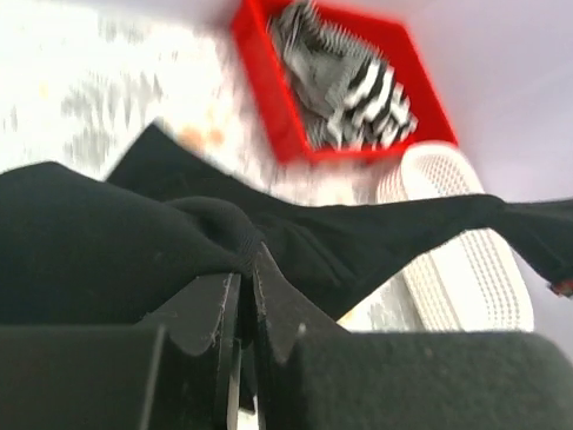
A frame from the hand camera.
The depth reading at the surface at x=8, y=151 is 45.1 cm.
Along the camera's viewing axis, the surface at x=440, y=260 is 87.2 cm out.
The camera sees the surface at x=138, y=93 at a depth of 57.8 cm.
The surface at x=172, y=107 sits 60.6 cm from the camera.
